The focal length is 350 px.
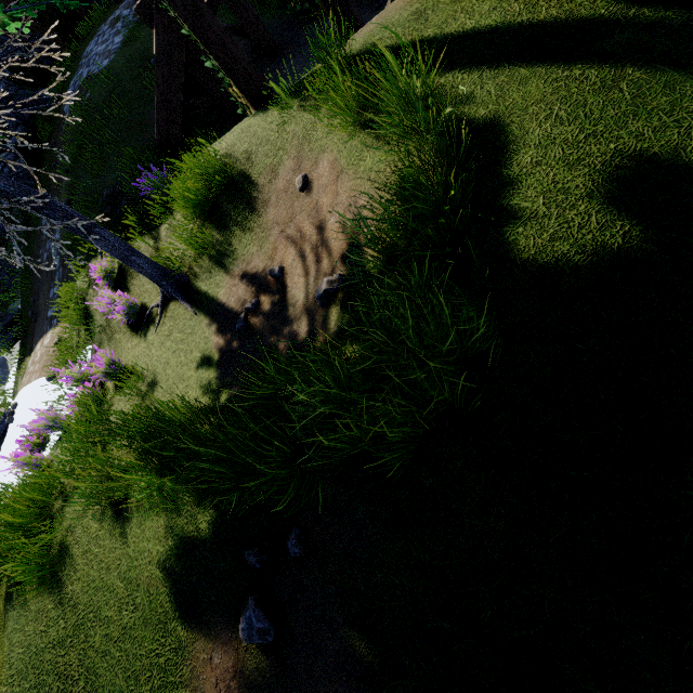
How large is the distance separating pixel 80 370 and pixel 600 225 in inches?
329

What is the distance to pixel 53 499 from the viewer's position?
488cm

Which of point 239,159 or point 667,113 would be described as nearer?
point 667,113

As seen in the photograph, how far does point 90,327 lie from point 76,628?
5.90m

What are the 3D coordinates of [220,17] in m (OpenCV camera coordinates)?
(-4.05, -10.54, 11.12)

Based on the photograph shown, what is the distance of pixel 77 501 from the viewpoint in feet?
13.8

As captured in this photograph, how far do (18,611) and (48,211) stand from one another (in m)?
5.15

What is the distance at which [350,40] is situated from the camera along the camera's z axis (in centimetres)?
446

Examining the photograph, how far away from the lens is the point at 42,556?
428 centimetres

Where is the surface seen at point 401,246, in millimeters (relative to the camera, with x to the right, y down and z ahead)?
(488, -894, 3094)

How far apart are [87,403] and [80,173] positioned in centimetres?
769

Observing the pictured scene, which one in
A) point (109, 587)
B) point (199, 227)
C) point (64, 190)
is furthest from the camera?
point (64, 190)

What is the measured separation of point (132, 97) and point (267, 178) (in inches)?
316

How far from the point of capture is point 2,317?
23938 millimetres

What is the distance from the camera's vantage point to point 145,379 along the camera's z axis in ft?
18.8

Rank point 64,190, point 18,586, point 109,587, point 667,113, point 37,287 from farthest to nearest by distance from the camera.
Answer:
point 37,287 > point 64,190 > point 18,586 > point 109,587 > point 667,113

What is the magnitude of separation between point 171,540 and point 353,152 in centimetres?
454

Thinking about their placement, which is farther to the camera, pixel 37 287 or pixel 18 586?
pixel 37 287

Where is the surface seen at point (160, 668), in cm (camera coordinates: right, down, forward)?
(-173, 300, 323)

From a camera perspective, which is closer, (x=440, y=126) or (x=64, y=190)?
(x=440, y=126)

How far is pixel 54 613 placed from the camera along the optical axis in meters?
3.99

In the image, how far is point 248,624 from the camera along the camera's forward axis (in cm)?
272

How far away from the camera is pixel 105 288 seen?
298 inches
